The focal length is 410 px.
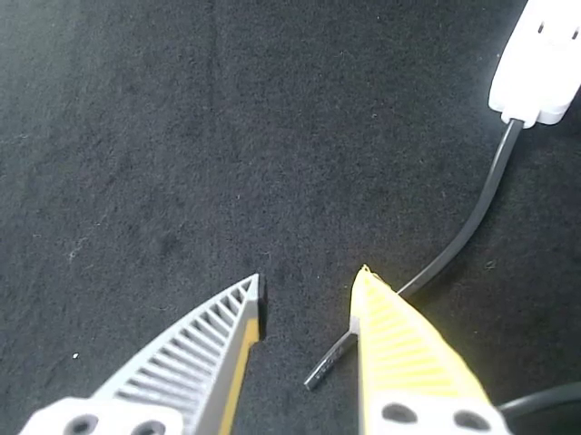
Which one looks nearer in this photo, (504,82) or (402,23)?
(504,82)

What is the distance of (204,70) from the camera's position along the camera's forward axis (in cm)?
24.0

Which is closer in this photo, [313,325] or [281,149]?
[313,325]

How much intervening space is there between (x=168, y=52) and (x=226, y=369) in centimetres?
22.0

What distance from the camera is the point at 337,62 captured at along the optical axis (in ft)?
0.707

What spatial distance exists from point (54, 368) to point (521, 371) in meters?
0.200

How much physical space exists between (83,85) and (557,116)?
26.1 centimetres

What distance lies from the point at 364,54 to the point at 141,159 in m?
0.132

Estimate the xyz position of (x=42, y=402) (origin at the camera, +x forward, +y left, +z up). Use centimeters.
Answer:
(19.4, 11.2, -8.9)

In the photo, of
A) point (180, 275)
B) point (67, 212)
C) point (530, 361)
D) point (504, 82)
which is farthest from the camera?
point (67, 212)

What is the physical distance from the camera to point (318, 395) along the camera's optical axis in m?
0.159

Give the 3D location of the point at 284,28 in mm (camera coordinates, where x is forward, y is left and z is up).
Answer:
(235, -2, 105)

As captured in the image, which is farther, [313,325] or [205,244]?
[205,244]

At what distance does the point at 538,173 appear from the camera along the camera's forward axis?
165 millimetres

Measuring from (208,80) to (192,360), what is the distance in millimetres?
184

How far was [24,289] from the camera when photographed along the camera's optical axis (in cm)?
22.0

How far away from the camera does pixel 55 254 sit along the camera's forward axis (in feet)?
0.730

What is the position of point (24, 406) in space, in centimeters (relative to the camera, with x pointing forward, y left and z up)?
(19.6, 12.2, -9.2)

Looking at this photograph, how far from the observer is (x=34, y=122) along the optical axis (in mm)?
266

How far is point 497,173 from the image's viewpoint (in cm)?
16.9

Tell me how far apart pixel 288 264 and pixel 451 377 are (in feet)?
0.338

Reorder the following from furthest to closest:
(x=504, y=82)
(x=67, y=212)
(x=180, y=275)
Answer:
(x=67, y=212) > (x=180, y=275) > (x=504, y=82)

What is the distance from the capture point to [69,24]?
0.295 metres
